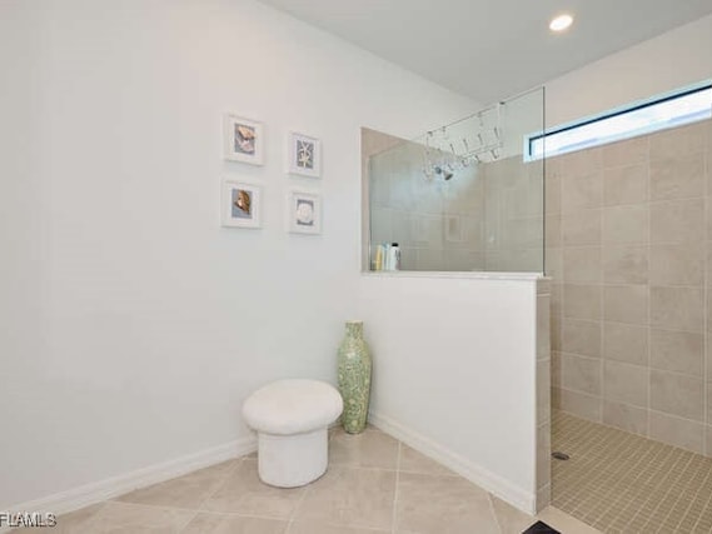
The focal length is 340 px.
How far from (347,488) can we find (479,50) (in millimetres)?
2673

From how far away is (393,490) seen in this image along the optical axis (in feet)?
5.03

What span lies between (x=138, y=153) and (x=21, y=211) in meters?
0.48

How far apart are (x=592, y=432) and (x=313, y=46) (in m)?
2.92

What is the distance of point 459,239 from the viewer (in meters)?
2.16

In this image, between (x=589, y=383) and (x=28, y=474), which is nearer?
(x=28, y=474)

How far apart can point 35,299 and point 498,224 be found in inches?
83.0

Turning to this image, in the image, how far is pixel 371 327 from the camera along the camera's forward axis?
2.23m

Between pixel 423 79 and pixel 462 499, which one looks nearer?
pixel 462 499

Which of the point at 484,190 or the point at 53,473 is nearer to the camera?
the point at 53,473

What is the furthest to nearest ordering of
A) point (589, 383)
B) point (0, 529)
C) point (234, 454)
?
point (589, 383) → point (234, 454) → point (0, 529)

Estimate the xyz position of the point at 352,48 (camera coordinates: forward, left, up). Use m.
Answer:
(2.25, 0.02, 1.43)

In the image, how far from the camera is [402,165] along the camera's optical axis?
2350 mm

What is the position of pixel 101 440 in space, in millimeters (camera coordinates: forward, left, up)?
(1531, 1089, -749)

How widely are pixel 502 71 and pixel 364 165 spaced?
1.29 m

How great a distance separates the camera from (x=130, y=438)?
5.21ft

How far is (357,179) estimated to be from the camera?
2283 millimetres

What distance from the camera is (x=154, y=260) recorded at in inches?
64.4

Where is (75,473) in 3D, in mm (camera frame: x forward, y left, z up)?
(1479, 1158, -856)

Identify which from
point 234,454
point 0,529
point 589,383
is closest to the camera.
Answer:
point 0,529

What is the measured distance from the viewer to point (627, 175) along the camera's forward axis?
6.80 ft

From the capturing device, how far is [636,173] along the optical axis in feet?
6.69

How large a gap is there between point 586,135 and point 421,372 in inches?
81.4
